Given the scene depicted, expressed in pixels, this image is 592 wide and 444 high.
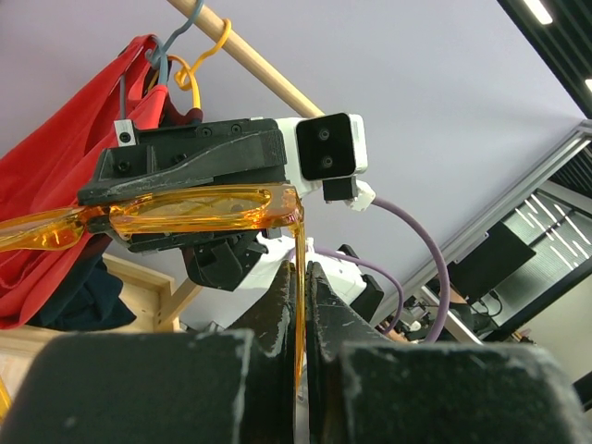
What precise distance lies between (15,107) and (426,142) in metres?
0.84

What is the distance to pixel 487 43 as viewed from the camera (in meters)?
0.69

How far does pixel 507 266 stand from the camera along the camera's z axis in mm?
904

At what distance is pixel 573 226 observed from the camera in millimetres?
4161

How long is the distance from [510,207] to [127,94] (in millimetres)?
804

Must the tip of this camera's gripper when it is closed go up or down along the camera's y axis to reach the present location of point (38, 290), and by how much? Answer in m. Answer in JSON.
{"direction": "down", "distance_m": 0.069}

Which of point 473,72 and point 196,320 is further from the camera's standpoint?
point 196,320

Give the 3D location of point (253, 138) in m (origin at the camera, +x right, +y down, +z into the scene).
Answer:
(-0.026, -0.047, 0.202)

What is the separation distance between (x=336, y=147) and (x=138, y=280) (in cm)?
72.6

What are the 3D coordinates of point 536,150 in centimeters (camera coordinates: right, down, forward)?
(52.2, -16.0, 79.1)

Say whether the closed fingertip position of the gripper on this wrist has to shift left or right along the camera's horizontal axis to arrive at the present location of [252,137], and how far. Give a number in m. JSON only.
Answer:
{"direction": "left", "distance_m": 0.028}

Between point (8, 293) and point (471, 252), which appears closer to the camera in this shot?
point (8, 293)

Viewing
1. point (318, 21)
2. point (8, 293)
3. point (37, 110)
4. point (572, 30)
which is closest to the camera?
point (8, 293)

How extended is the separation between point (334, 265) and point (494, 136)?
1.826 ft

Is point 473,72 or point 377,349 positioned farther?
point 473,72

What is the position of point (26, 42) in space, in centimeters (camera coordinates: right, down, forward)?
(-51.3, -33.7, 66.8)

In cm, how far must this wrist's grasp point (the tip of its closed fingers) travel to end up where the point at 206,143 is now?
10.5

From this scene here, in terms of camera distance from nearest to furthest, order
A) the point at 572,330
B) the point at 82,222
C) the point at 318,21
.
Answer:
the point at 82,222, the point at 318,21, the point at 572,330

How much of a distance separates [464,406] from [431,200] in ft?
2.79

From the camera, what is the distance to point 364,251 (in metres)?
0.89

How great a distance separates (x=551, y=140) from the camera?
0.78m

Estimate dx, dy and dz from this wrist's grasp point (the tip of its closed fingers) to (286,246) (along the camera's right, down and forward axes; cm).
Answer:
(-1.7, 0.7, 24.4)

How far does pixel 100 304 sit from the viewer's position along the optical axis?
0.65 metres

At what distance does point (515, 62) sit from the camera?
712 millimetres

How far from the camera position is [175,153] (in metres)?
0.20

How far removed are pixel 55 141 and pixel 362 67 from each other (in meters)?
0.56

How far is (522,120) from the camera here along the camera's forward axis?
0.76 meters
